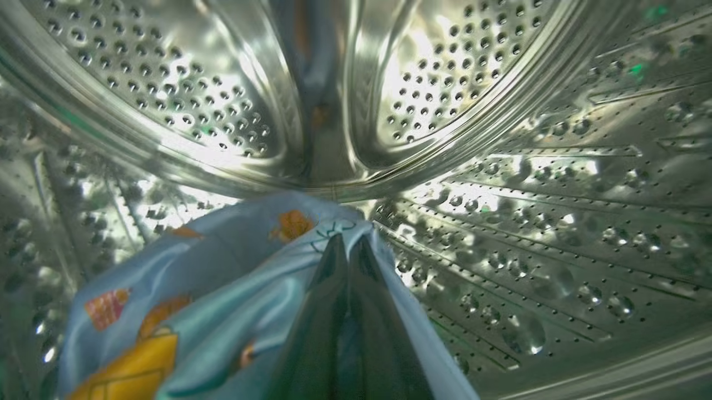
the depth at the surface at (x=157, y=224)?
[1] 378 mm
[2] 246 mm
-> [2]
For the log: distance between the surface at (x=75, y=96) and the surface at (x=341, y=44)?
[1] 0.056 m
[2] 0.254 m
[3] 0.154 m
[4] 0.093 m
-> [2]
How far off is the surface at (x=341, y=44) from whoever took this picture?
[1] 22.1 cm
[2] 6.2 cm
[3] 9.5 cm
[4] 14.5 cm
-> [1]
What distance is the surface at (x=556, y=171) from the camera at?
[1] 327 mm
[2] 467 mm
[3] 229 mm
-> [3]
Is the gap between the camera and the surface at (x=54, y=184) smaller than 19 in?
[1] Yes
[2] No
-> [1]
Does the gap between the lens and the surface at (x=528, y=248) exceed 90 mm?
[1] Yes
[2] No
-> [1]
